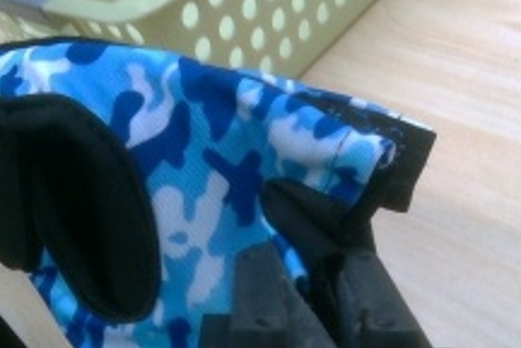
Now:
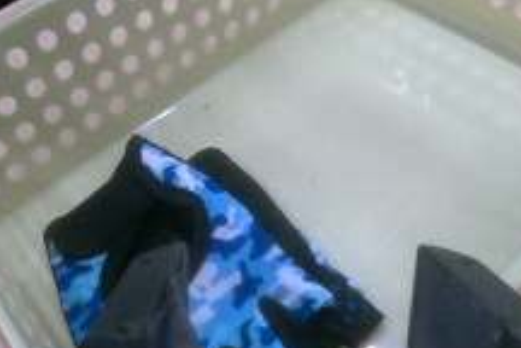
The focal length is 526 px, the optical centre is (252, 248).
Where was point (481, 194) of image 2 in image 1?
out of view
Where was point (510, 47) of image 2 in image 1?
out of view
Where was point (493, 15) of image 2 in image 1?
out of view
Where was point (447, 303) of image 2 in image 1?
on the gripper
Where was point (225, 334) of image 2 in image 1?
hidden
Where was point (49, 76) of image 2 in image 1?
out of view
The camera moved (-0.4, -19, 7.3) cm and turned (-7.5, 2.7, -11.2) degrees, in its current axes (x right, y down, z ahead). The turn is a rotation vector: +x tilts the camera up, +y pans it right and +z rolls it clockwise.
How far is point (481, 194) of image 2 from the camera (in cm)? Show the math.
Same point in image 1: out of view, so can't triangulate
Depth by eye ≈ 23.4 cm
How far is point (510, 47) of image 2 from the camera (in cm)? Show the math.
Same point in image 1: out of view, so can't triangulate
Depth by eye ≈ 27.2 cm
